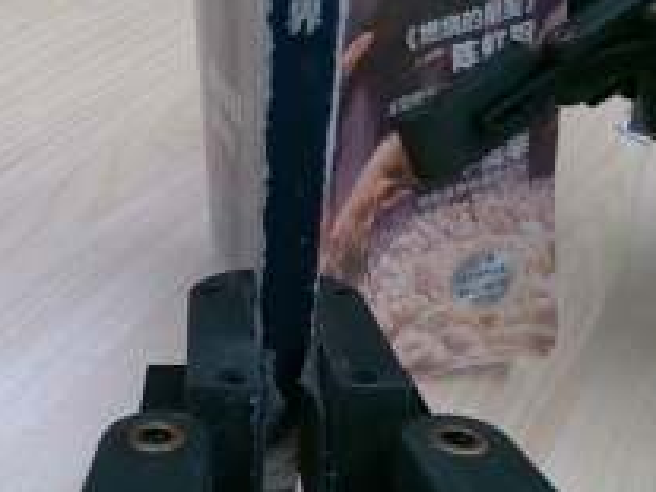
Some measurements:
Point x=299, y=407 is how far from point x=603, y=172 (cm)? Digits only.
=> 34.9
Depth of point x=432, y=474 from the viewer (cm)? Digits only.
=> 6.9
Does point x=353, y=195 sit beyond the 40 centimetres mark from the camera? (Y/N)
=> N
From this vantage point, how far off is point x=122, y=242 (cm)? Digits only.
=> 28.2
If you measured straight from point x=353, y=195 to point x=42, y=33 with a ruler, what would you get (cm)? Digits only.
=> 27.6
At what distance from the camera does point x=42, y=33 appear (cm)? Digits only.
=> 38.7
